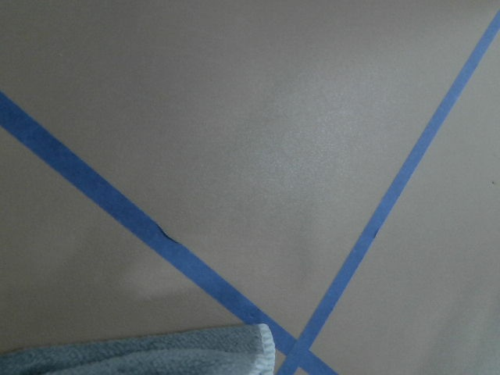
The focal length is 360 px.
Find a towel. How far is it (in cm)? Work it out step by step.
Position in the image: (228, 351)
Opposite edges: (26, 349), (274, 349)
Size in the image = 274 - 26 = 248 px
Actual size ≈ 11.0 cm
Depth = focal length · actual size / size in the image = 360 · 11.0 / 248 = 16.0 cm
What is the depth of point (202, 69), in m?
0.182
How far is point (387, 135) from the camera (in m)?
0.232
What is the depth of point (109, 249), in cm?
15.9
